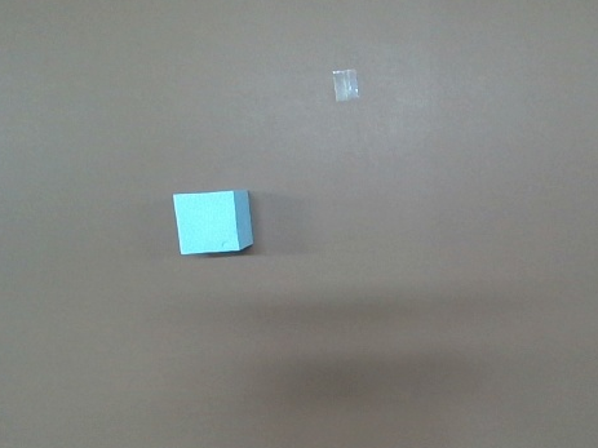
From the viewpoint of this photo, the blue block is 496 millimetres away.
A grasp on the blue block requires a jaw opening of about 73 millimetres.
